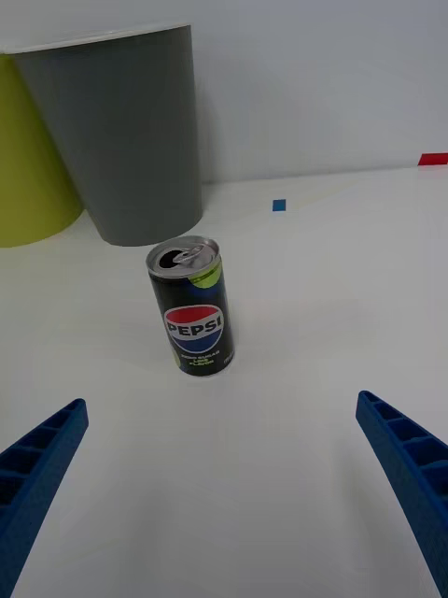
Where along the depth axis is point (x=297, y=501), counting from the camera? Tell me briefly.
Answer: Close to 8.5 inches.
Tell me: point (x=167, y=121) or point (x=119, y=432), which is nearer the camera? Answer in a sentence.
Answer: The nearer one is point (x=119, y=432).
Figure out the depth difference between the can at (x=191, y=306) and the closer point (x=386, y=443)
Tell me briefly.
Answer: Around 5.3 inches, I think.
